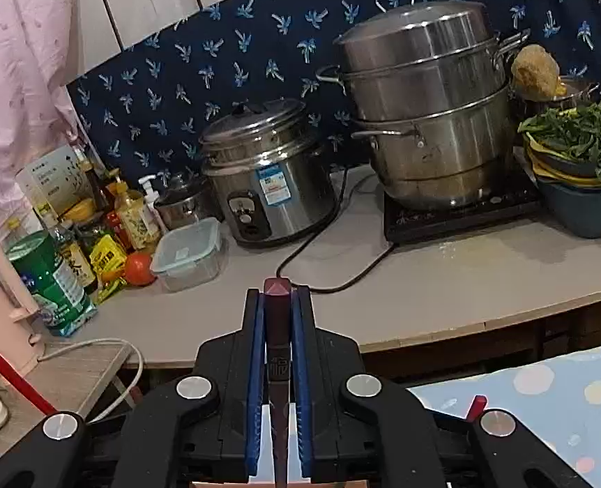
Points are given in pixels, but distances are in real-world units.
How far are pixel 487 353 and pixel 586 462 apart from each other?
0.893 ft

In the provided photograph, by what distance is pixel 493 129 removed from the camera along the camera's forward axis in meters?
0.629

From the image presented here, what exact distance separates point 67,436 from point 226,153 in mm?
789

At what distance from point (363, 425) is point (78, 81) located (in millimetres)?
1303

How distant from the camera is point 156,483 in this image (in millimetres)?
53

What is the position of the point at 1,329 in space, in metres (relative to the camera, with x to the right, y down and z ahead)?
(-0.538, 0.172, 0.641)

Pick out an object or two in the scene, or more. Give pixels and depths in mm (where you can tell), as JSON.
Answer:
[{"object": "dark brownish-red chopstick", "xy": [281, 466]}, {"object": "light blue dotted cloth", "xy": [590, 426], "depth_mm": 351}]

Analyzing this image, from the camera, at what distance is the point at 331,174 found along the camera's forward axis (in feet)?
3.692

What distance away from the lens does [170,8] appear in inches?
40.56

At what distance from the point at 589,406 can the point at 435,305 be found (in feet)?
0.867

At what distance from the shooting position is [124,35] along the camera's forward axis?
3.569 ft

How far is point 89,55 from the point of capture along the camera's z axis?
113.2 centimetres

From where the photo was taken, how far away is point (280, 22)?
35.81 inches

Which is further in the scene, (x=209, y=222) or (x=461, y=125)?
(x=209, y=222)

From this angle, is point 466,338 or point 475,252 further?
point 475,252

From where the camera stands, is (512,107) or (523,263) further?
(512,107)

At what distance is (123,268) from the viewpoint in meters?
0.928

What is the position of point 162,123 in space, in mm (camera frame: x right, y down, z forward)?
(-383, -329, 1121)
